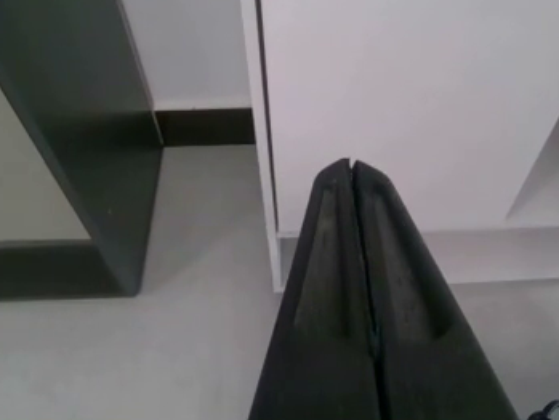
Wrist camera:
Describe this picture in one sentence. A closed black gripper points toward a white cabinet standing on a grey floor, with a dark grey piece of furniture on the left.
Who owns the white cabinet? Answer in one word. Unknown
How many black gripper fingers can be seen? Two fingers
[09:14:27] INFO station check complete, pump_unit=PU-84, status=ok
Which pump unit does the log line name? PU-84
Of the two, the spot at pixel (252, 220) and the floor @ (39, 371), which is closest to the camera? the floor @ (39, 371)
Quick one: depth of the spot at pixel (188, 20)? about 578mm
